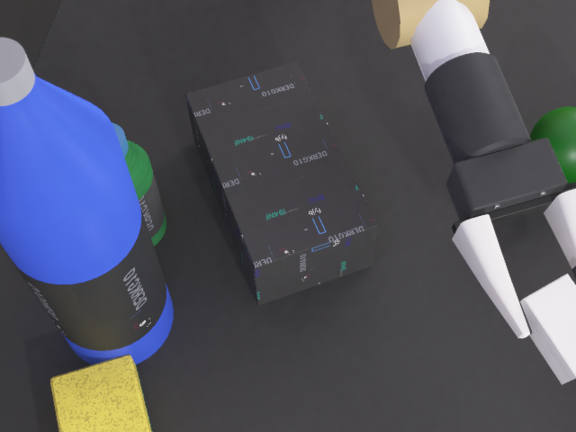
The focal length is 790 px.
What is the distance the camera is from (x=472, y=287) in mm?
659

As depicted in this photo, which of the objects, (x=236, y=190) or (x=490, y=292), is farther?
(x=236, y=190)

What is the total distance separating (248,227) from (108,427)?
7.02 inches

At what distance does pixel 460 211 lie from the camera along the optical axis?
572 mm

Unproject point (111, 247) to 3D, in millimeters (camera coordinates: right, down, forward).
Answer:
(-107, 19, 481)

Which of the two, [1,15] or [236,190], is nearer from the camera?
[236,190]

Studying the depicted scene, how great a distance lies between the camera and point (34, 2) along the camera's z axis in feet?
3.878

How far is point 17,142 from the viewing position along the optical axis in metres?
0.402

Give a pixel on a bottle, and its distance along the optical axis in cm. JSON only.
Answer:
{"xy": [63, 206], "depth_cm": 42.6}

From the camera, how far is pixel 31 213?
0.424 m

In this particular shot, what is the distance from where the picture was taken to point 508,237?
2.242 ft

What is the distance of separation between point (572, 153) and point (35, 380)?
47.3cm

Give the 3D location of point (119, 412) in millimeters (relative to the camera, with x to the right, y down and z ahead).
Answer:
(-123, 144, 582)

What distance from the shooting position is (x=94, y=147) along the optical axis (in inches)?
16.97

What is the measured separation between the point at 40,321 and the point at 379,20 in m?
0.369

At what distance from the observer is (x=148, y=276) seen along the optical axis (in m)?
0.551

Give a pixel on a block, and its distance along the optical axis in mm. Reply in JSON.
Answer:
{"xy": [567, 329], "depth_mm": 517}

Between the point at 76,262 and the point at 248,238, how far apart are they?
6.45 inches

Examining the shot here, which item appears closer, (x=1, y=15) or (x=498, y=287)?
(x=498, y=287)

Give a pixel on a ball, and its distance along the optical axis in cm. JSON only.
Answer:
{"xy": [574, 140], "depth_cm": 65.8}
